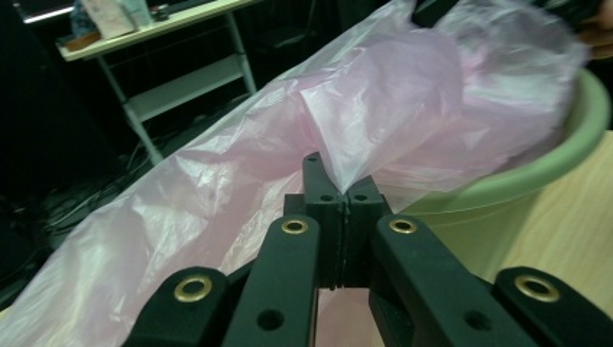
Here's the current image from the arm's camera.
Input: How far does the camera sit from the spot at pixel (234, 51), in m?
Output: About 1.99 metres.
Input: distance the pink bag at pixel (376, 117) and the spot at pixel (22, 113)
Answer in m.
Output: About 1.79 metres.
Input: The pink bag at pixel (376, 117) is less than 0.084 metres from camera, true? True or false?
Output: False.
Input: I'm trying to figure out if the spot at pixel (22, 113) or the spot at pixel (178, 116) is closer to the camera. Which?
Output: The spot at pixel (22, 113).
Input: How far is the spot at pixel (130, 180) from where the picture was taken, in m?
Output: About 1.75 metres.
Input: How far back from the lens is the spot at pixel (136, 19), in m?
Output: About 1.25 metres.
